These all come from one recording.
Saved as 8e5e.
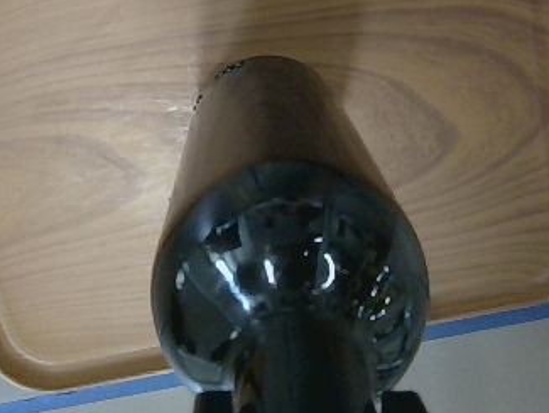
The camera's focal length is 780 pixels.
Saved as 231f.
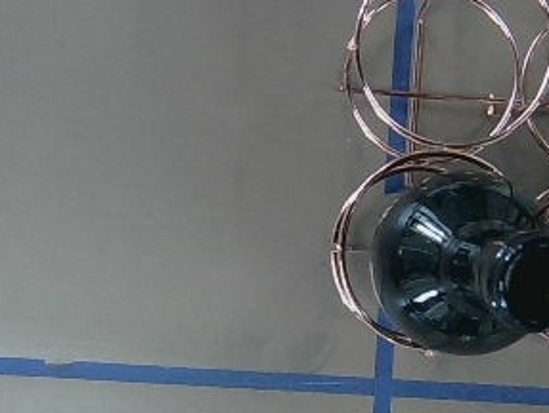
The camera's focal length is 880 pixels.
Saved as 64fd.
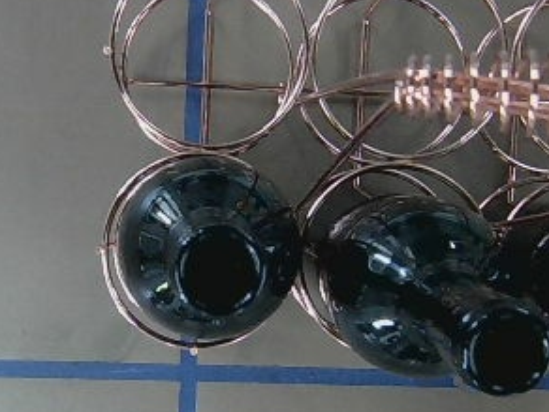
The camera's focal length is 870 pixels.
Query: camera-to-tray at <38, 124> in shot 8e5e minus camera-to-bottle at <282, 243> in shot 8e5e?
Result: Roughly 162 mm
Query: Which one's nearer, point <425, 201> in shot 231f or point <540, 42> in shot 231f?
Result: Point <425, 201> in shot 231f
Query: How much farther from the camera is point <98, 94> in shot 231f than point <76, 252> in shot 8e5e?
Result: 114 mm
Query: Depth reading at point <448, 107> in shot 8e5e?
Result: Roughly 357 mm
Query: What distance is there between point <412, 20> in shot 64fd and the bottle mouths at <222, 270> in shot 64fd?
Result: Roughly 299 mm
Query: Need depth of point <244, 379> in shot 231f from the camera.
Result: Roughly 488 mm
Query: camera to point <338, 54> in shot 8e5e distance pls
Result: Roughly 345 mm
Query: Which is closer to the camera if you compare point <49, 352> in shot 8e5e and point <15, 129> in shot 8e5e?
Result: Point <15, 129> in shot 8e5e
